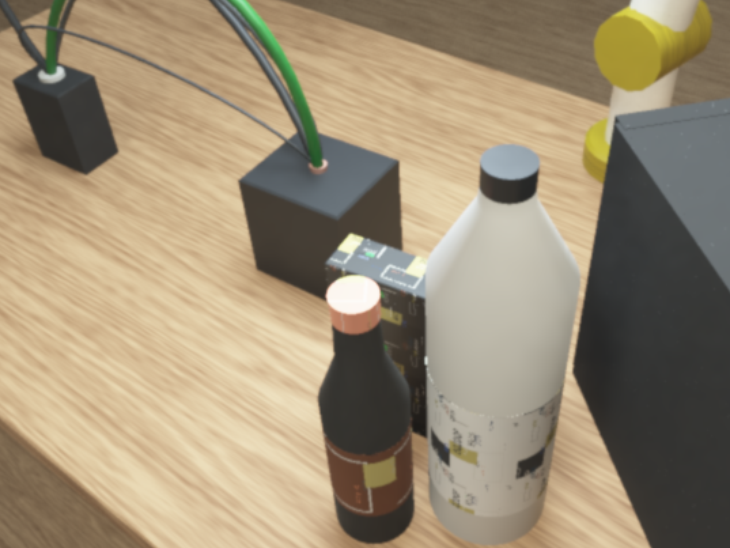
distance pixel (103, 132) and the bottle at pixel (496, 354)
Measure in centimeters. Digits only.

66.5

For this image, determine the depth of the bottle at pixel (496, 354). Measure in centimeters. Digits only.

46.1

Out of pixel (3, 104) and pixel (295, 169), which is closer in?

pixel (295, 169)

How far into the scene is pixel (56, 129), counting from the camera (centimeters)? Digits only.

94.2

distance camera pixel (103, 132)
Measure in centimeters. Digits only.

96.9

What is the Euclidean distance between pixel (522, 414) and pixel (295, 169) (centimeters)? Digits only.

35.3

